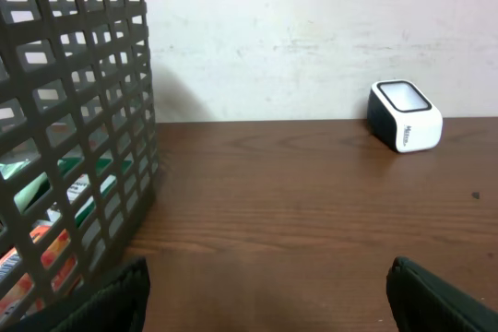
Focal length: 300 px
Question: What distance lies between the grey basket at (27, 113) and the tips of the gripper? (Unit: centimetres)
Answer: 15.8

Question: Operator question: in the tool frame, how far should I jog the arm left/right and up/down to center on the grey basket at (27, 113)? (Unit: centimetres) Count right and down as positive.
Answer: [-13.0, -2.7]

